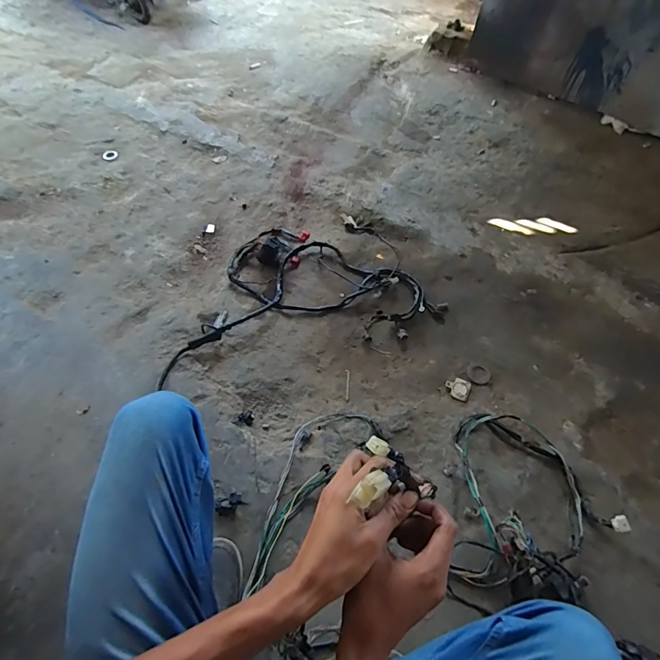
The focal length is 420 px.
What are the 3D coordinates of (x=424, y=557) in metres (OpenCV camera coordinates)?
(0.089, 0.215, 0.396)

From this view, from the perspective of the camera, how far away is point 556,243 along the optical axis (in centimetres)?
118.0

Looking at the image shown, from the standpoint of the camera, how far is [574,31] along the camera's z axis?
4.480 ft

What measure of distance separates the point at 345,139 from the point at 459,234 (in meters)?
0.568

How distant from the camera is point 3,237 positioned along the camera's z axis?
1152 millimetres

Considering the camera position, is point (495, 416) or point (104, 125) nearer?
point (495, 416)

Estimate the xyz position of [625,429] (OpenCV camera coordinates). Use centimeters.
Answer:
(64.8, 21.8, 91.6)

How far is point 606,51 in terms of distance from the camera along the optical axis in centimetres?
134.8

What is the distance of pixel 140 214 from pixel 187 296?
340 millimetres

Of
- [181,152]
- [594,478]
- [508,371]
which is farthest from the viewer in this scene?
[181,152]

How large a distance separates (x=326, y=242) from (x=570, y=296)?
662mm

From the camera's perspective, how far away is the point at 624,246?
1.171 m

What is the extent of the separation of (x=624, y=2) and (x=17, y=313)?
6.253ft

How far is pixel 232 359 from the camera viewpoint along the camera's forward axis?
975 millimetres

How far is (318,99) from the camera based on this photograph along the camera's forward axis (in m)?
1.597

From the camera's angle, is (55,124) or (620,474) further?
(55,124)

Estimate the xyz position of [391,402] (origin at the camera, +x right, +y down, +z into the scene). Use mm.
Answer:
(138, 162, 938)

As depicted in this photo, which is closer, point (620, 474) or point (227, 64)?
point (620, 474)

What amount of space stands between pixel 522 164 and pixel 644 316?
608mm

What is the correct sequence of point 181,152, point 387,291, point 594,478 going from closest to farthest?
point 594,478, point 387,291, point 181,152

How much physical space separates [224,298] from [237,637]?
0.820 meters

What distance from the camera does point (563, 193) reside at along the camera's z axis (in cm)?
128.5

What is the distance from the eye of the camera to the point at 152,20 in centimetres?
184.3
